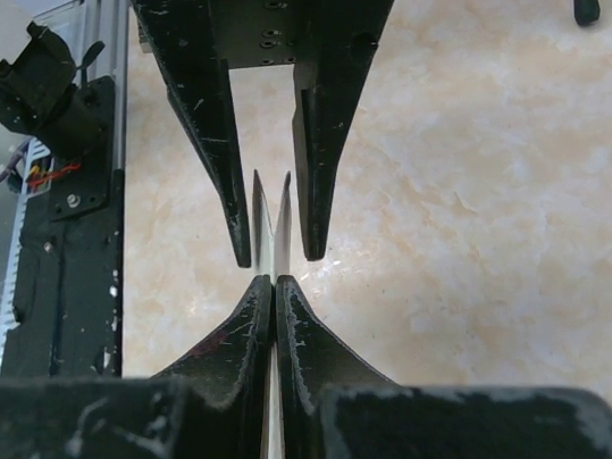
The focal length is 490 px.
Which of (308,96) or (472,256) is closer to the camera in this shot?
(308,96)

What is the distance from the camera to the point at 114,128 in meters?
0.553

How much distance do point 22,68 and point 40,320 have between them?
0.229 metres

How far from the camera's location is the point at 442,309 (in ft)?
1.192

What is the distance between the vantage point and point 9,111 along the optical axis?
445 millimetres

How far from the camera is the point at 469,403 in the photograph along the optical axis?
34 millimetres

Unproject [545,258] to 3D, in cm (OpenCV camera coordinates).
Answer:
(17.3, 2.1, 36.1)

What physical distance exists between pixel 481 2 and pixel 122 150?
411mm

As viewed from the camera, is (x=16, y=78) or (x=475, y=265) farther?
(x=16, y=78)

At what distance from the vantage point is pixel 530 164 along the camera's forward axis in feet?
1.309

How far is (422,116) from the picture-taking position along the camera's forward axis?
450mm

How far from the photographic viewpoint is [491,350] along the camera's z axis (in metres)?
0.342

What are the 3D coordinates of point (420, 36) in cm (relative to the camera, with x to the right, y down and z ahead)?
(11.6, -19.5, 49.7)

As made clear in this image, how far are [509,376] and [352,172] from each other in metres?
0.207

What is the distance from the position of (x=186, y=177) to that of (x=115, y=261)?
107mm

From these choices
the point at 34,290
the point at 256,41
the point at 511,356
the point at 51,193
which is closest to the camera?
the point at 256,41

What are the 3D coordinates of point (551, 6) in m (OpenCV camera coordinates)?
(0.235, -0.214, 0.470)

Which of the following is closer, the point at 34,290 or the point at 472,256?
the point at 472,256

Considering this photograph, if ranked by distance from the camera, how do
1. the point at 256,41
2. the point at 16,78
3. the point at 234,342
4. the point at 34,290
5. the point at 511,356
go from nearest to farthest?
the point at 234,342 → the point at 256,41 → the point at 511,356 → the point at 16,78 → the point at 34,290

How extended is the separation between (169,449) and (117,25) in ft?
2.400

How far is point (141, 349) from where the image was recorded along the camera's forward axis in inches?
16.26

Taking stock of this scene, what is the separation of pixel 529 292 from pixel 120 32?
588mm

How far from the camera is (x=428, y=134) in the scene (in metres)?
0.438
